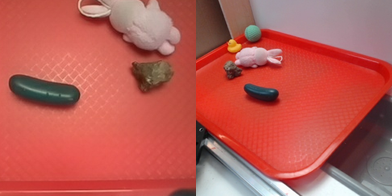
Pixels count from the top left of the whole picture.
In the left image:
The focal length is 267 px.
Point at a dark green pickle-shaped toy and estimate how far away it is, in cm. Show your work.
Location: (44, 90)
Opposite edges: (9, 84), (78, 98)
Apparent size = √((78 − 9)² + (98 − 84)²) = 70 px
Real size ≈ 7.3 cm
Distance = focal length × real size / apparent size = 267 × 7.3 / 70 = 27.8 cm
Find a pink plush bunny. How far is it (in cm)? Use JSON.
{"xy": [139, 19], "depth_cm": 26.7}
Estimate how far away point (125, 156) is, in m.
0.29
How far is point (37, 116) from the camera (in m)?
0.29
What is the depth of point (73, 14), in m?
0.30
